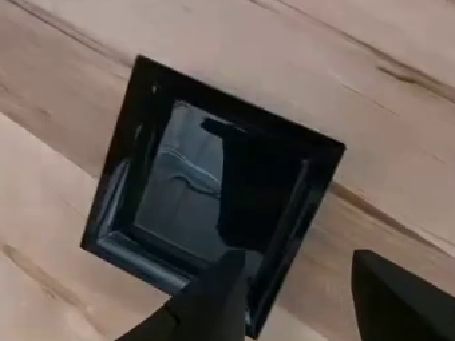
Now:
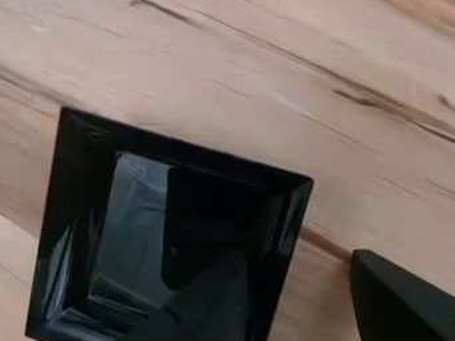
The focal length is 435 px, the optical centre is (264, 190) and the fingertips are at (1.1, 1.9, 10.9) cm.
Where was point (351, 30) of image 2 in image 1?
[396, 12]
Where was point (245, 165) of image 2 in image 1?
[288, 125]
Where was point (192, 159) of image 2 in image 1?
[241, 115]
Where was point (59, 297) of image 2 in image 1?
[110, 220]
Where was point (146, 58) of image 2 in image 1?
[212, 30]
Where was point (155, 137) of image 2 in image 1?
[212, 90]
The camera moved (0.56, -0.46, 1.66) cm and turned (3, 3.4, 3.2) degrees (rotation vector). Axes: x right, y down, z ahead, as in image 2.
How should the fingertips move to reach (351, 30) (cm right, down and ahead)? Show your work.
Same point in image 1: (396, 12)
Lens distortion: small
Corrected for the turn = (396, 12) rotated by (-3, -3.4, -3.2) degrees = (357, 34)
Parallax in x = 357 − 351 = 6 px, too small to triangulate
Depth by eye ≈ 10.3 cm
Right of the camera = (x − centre x) × depth / focal length = (351 − 264) × 10.3 / 435 = 2.1 cm
Down from the camera = (y − centre y) × depth / focal length = (30 − 190) × 10.3 / 435 = -3.8 cm
From the fingertips = (right, down, depth) − fingertips = (2.1, -3.8, 10.3) − (1.1, 1.9, 10.9) = (1.0, -5.7, -0.6) cm
Would closing now pinch that exact spot? no
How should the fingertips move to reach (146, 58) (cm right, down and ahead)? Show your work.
Same point in image 1: (212, 30)
Lens distortion: small
Corrected for the turn = (212, 30) rotated by (-3, -3.4, -3.2) degrees = (179, 58)
Parallax in x = 179 − 146 = 33 px
Pixels from centre = 179 − 264 = -85 px
Depth = (focal length × move right − pixels from centre × move ahead) / parallax = (435 × 0.56 − (-85) × 1.66) / 33 = (243.6 − (-141.1)) / 33 = 384.7 / 33 = 11.7 cm
Right of the camera = (x − centre x) × depth / focal length = (146 − 264) × 11.7 / 435 = -3.2 cm
Down from the camera = (y − centre y) × depth / focal length = (58 − 190) × 11.7 / 435 = -3.6 cm
From the fingertips = (right, down, depth) − fingertips = (-3.2, -3.6, 11.7) − (1.1, 1.9, 10.9) = (-4.3, -5.5, 0.8) cm
Would closing now pinch that exact spot? no
